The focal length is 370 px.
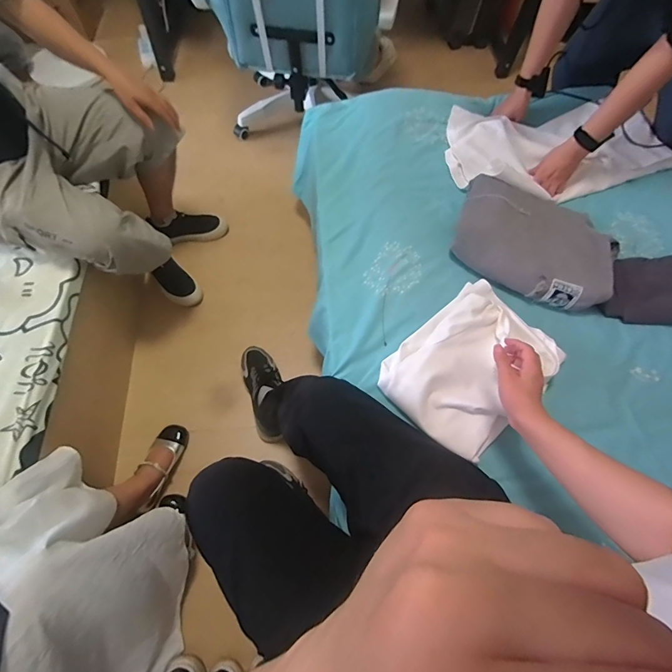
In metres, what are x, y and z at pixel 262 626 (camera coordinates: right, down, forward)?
(-0.099, 0.390, 0.497)

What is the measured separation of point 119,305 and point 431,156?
3.498ft

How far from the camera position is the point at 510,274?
2.712 ft

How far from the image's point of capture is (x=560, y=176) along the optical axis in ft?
3.312

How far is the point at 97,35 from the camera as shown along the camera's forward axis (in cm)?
205.3

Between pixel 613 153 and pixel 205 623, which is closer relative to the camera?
pixel 205 623

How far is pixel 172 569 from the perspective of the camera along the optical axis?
81.7 cm

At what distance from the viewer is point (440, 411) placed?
0.707 meters

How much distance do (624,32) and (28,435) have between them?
185.6cm

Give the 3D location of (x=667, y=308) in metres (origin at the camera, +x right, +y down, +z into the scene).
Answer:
(0.756, -0.062, 0.844)

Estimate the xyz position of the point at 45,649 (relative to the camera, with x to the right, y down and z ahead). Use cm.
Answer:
(-42.9, 46.4, 54.8)

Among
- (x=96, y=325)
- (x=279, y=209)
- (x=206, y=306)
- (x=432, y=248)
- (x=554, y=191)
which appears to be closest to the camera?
(x=432, y=248)

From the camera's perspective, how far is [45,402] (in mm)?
766

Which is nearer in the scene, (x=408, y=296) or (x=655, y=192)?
(x=408, y=296)

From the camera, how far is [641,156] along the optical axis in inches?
42.87

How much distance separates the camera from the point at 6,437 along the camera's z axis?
28.15 inches

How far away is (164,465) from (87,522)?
12.06 inches

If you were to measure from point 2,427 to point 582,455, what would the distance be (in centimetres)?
101.5

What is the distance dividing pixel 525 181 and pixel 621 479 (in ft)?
2.569

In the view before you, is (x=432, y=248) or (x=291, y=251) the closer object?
(x=432, y=248)

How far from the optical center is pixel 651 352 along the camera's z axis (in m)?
0.832

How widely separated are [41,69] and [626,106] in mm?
2506

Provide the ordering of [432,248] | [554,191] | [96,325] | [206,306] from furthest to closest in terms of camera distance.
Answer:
1. [206,306]
2. [96,325]
3. [554,191]
4. [432,248]
